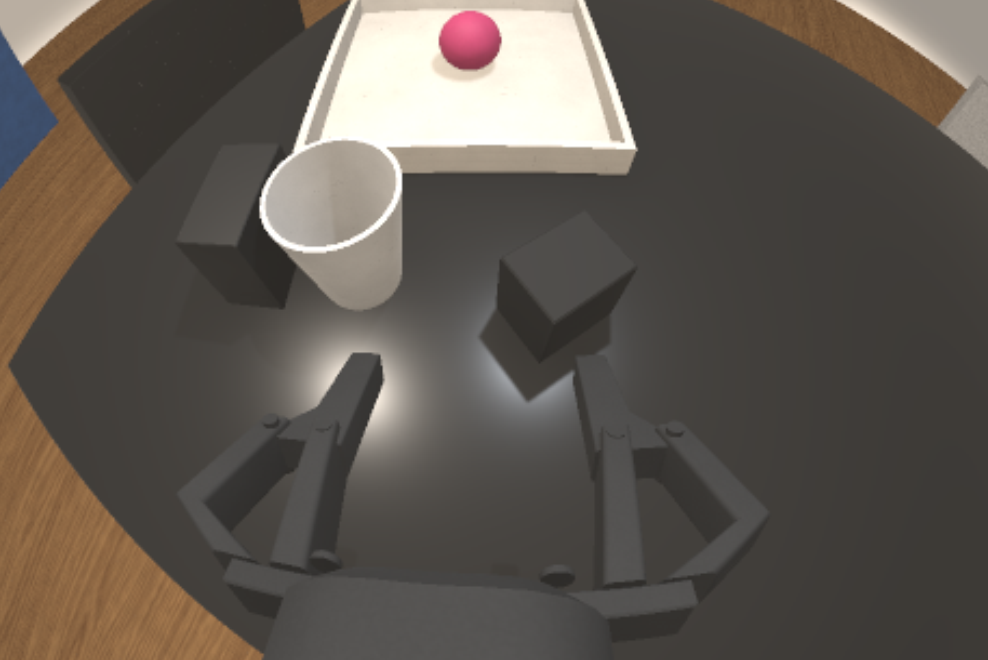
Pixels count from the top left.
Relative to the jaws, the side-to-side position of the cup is 0.098 m left.
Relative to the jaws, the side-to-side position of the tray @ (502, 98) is 0.004 m right.
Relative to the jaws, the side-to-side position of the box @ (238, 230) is 0.134 m left.
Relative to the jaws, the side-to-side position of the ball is 0.024 m left.
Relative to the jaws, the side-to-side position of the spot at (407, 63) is 0.088 m left.
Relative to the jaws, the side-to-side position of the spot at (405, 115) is 0.078 m left.
